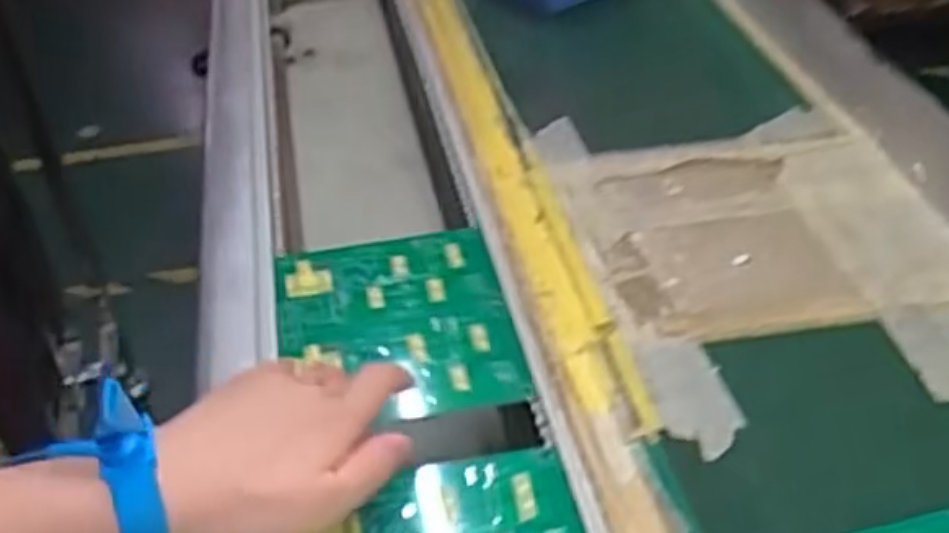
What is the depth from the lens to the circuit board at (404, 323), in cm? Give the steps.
Edge pixels: (279, 351), (510, 315)
Real span across the view ≈ 14.1 cm
Span in pixels = √((510 - 279)² + (351 - 315)²) = 234 px
Focal length ≈ 1010 px
Depth = focal length × real span / span in pixels = 1010 × 14.1 / 234 = 60.9 cm
